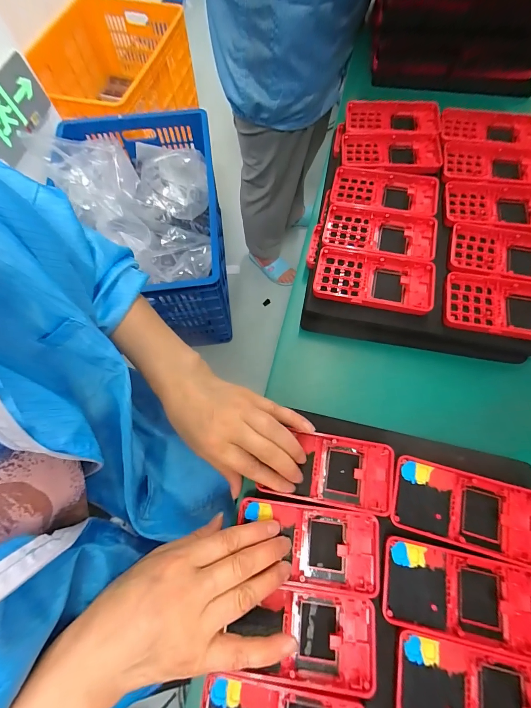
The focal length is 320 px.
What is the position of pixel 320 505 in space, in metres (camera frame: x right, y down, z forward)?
(0.049, 0.136, 0.283)

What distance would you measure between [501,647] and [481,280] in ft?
1.059

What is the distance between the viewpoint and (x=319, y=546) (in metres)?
0.282

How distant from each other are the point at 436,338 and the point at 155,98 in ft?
5.368

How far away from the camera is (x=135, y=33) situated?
138.9cm

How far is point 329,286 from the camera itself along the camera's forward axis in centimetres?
34.5

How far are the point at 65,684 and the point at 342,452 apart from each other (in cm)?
26.2

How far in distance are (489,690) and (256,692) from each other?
0.183m

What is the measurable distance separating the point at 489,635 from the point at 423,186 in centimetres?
45.1

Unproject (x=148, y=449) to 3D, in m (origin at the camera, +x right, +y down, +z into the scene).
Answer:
(-0.134, 0.109, 0.363)

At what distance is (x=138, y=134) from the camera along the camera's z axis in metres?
1.110

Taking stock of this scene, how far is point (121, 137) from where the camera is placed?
1.084 meters

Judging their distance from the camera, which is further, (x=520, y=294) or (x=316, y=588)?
(x=520, y=294)

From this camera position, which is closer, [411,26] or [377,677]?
[377,677]

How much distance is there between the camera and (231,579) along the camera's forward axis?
0.233 metres

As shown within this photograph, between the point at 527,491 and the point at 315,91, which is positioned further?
the point at 315,91

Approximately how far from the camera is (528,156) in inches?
15.94

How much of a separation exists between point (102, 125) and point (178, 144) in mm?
246

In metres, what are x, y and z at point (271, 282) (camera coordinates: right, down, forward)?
(0.024, -0.285, 1.259)

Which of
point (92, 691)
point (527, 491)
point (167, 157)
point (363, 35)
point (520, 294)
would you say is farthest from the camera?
point (167, 157)

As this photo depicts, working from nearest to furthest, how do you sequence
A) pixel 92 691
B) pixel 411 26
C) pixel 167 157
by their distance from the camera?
pixel 92 691 < pixel 411 26 < pixel 167 157

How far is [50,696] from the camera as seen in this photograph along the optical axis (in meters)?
0.209

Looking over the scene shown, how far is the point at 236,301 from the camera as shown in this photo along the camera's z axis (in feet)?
4.256
